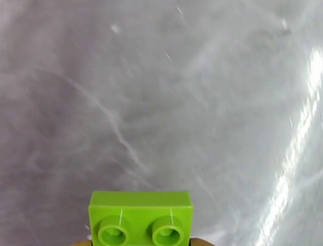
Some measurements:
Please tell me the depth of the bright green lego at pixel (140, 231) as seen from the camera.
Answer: The bright green lego at pixel (140, 231) sits about 75 millimetres away.
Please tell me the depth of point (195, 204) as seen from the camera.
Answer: Point (195, 204) sits about 150 millimetres away.
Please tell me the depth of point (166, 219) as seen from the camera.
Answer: Point (166, 219) sits about 74 millimetres away.
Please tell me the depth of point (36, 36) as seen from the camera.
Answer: Point (36, 36) sits about 162 millimetres away.
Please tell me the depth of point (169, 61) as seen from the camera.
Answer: Point (169, 61) sits about 153 millimetres away.
